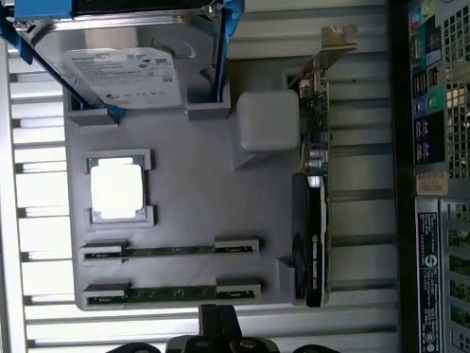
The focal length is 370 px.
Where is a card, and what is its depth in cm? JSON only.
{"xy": [312, 244], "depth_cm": 24.7}
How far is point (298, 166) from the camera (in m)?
0.314
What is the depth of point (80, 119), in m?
0.293
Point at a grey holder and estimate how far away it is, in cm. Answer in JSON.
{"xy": [190, 197], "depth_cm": 31.9}
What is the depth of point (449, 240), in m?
0.293
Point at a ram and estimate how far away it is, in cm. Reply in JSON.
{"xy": [170, 290], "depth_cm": 31.6}
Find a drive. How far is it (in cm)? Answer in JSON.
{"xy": [123, 75], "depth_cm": 23.2}
